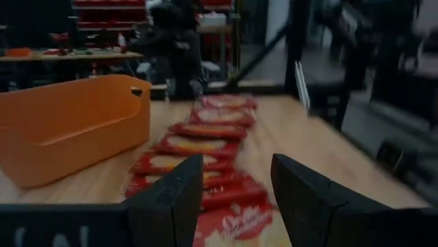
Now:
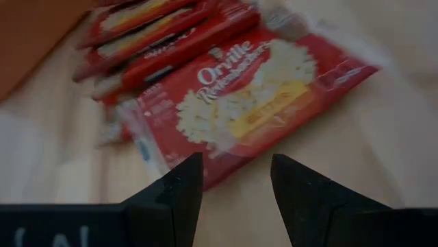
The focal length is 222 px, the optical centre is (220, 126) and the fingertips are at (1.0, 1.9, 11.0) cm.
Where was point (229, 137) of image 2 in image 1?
out of view
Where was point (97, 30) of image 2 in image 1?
[148, 163]
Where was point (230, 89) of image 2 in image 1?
[244, 237]
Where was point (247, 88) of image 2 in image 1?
[255, 240]
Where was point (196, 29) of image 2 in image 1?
[224, 189]
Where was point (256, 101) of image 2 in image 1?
out of view
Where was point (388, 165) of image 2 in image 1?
out of view
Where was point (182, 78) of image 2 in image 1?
[211, 219]
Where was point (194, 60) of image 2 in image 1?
[220, 209]
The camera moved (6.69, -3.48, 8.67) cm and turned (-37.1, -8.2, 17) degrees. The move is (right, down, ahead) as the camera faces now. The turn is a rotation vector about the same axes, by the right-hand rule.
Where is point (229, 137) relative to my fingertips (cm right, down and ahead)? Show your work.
Match in image 1: out of view, so can't triangulate
Estimated depth ≈ 16.1 cm
Right of the camera = (x - centre x) * depth / focal length = (229 - 220) * 16.1 / 222 = 0.7 cm
Down from the camera = (y - centre y) * depth / focal length = (137 - 126) * 16.1 / 222 = 0.8 cm
Offset = (right, down, depth) - fingertips = (0.7, 0.8, 16.1) - (1.0, 1.9, 11.0) = (-0.3, -1.1, 5.1) cm
If I closed now, would that point be between the fingertips? no
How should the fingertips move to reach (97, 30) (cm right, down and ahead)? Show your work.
Match in image 1: (148, 163)
Lens distortion: small
With the camera's turn undone = (148, 163) rotated by (37.1, 8.2, -17) degrees = (170, 30)
Shift in x = 170 - 97 = 73 px
Pixels from centre = 170 - 220 = -50 px
Depth = (focal length * move right - pixels from centre * move ahead) / shift = (222 * 6.69 - (-50) * 8.67) / 73 = (1485.18 - (-433.5)) / 73 = 1918.68 / 73 = 26.3 cm
Right of the camera ≈ -14.8 cm
Down from the camera ≈ -11.4 cm
Offset = (right, down, depth) - fingertips = (-14.8, -11.4, 26.3) - (1.0, 1.9, 11.0) = (-15.8, -13.3, 15.3) cm
If I closed now, would that point be between the fingertips? no
